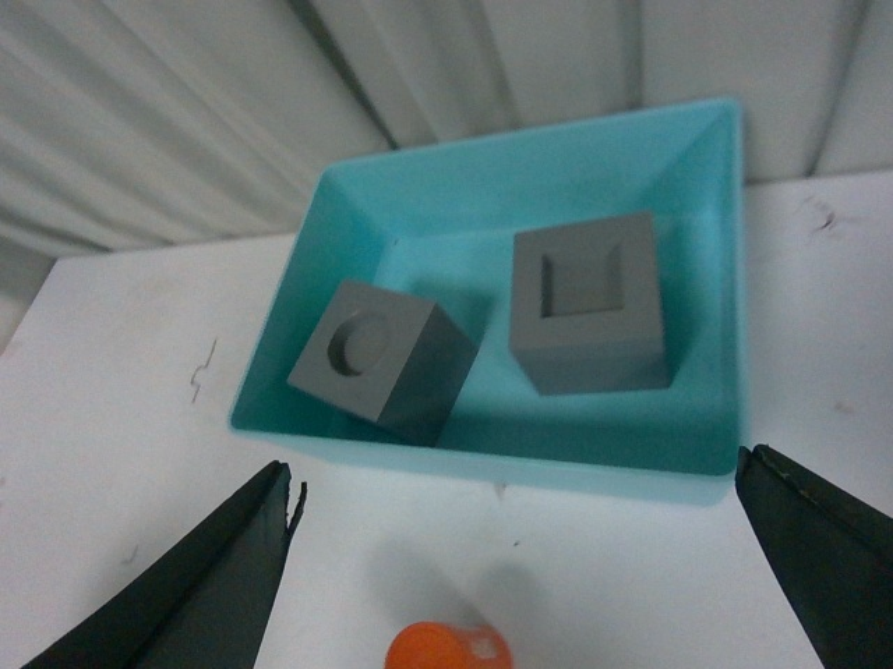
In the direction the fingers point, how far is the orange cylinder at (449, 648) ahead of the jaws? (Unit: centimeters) 8.8 centimeters
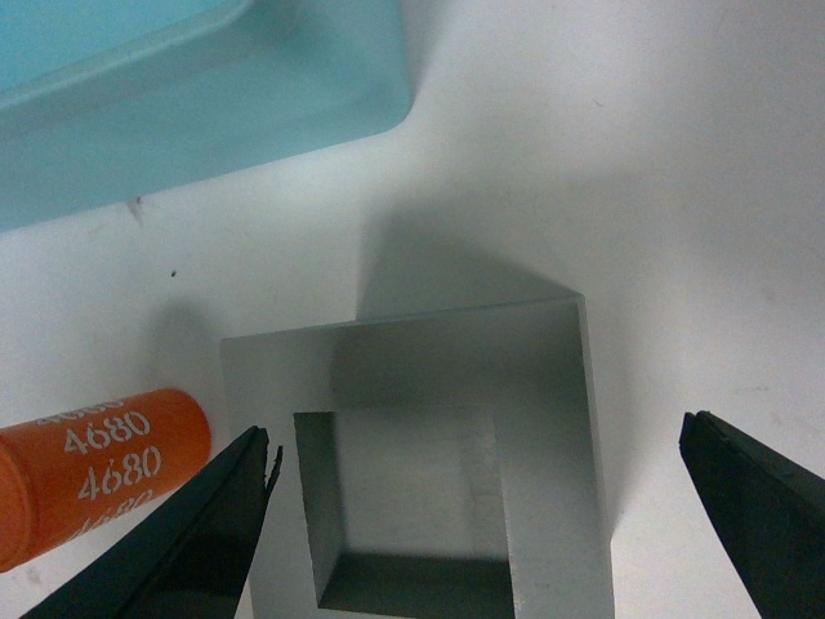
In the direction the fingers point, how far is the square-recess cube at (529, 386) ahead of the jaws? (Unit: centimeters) 1.1 centimeters
